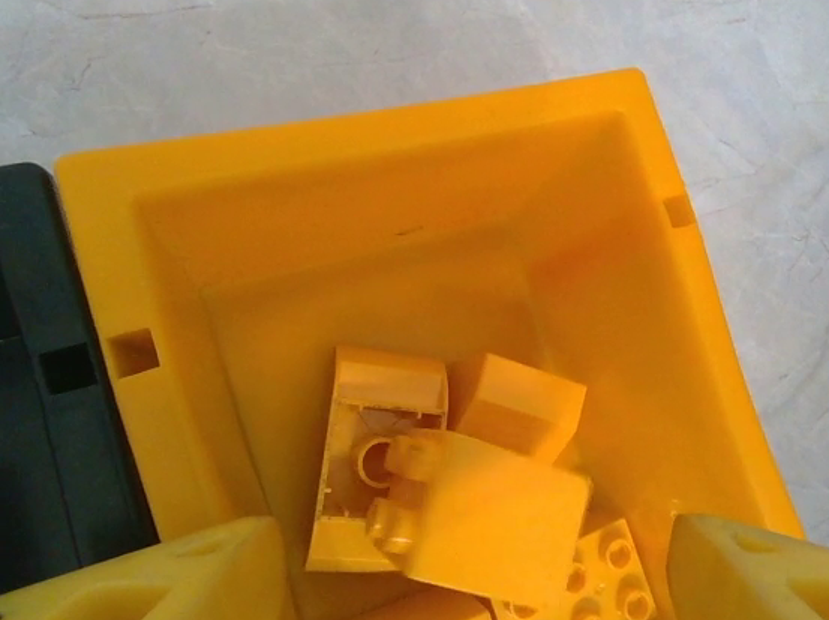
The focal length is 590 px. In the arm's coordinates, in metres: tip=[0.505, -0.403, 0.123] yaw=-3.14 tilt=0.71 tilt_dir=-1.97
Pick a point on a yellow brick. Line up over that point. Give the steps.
Yellow brick: pixel (495, 520)
Spot straight below the gripper: (420, 519)
Offset right in the image ≈ 0.017 m
Offset up in the image ≈ -0.001 m
Image right, in the arm's axes = (cos(yaw), sin(yaw)) = (cos(-3.14), sin(-3.14)) = (-1.000, -0.002)
Image up, in the arm's axes = (-sin(yaw), cos(yaw)) = (0.002, -1.000)
Move = offset right × image right + offset up × image up = 0.017 × (-1.000, -0.002) + (-0.001) × (0.002, -1.000) = (-0.017, 0.001) m
New position = tip + move = (0.505, -0.403) + (-0.017, 0.001) = (0.488, -0.402) m
Length of the move = √((-0.017)² + 0.001²) = 0.017 m
Lined up to begin with (within 0.02 m)? 0.017 < 0.02, so yes
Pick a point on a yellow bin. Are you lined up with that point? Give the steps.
Yellow bin: pixel (375, 160)
Spot straight below the gripper: (420, 519)
Offset right in the image ≈ -0.015 m
Offset up in the image ≈ 0.072 m
Image right, in the arm's axes = (cos(yaw), sin(yaw)) = (cos(-3.14), sin(-3.14)) = (-1.000, -0.002)
Image up, in the arm's axes = (-sin(yaw), cos(yaw)) = (0.002, -1.000)
Move = offset right × image right + offset up × image up = -0.015 × (-1.000, -0.002) + 0.072 × (0.002, -1.000) = (0.015, -0.072) m
New position = tip + move = (0.505, -0.403) + (0.015, -0.072) = (0.520, -0.475) m
Length of the move = √(0.015² + (-0.072)²) = 0.074 m
Lined up (within 0.02 m)? 0.074 ≥ 0.02, so no
